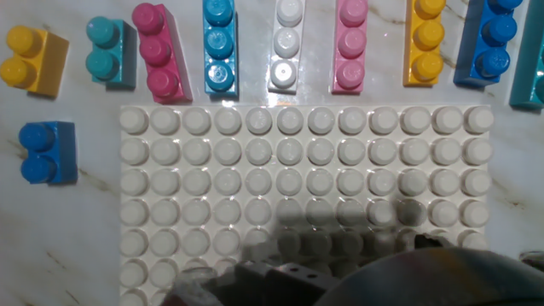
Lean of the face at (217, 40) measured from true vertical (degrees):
84
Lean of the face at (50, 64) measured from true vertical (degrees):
7
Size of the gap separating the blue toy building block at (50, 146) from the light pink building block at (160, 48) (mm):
100
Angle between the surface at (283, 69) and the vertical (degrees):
84
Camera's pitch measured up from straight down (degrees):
1
